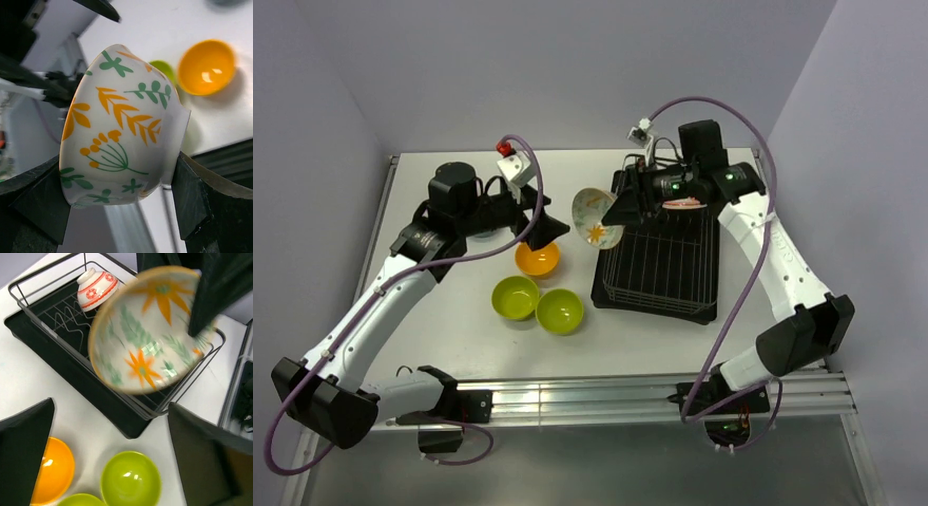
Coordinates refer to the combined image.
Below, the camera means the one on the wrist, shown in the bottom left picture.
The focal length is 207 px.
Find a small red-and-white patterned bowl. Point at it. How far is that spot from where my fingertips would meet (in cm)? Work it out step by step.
Where the fingertips would meet: at (110, 405), depth ≈ 14.9 cm
Small red-and-white patterned bowl: at (97, 289), depth ≈ 44.7 cm
Forward = object depth − fingertip depth = 44.7 − 14.9 = 29.8 cm
Right of the fingertips ≈ -4.0 cm
Down from the fingertips ≈ -21.7 cm
Straight-line distance = √(forward² + right² + down²) = √(29.8² + (-4.0)² + (-21.7)²) = 37.1 cm
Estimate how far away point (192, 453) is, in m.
0.097
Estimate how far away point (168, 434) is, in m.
0.473
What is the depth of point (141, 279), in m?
0.146
